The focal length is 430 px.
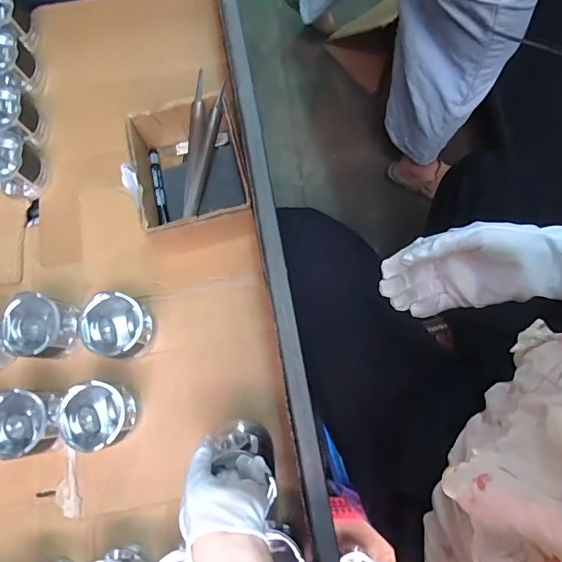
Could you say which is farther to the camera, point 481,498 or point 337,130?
point 337,130

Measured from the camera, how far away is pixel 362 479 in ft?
1.723

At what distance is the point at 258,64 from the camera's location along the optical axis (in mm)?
1193

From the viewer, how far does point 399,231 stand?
1.194 metres

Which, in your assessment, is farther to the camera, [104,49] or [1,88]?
[104,49]

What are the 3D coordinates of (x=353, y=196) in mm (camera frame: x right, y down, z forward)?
(200, -232, 1194)

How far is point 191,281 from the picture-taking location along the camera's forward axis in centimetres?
64.7

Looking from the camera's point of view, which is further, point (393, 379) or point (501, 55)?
point (501, 55)

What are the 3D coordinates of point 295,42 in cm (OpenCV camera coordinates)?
(4.3, -70.5, 128.4)

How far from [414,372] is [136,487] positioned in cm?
40.5

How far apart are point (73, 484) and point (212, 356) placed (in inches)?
9.83

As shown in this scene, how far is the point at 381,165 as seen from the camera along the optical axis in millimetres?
1198

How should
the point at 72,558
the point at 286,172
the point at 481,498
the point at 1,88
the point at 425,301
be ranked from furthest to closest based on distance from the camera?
the point at 286,172 → the point at 1,88 → the point at 72,558 → the point at 425,301 → the point at 481,498

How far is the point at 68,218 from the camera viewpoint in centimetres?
69.2

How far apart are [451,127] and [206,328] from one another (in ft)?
2.136

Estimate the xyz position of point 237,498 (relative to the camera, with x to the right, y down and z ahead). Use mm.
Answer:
(-38, 190, 380)

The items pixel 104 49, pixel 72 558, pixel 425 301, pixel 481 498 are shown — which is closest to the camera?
pixel 481 498

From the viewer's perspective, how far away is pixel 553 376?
9.91 inches

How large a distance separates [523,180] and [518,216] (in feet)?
0.230

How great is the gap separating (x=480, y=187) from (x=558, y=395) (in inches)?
26.20

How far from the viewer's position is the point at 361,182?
3.916ft

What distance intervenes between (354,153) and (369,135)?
0.070 meters

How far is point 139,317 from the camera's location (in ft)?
1.870
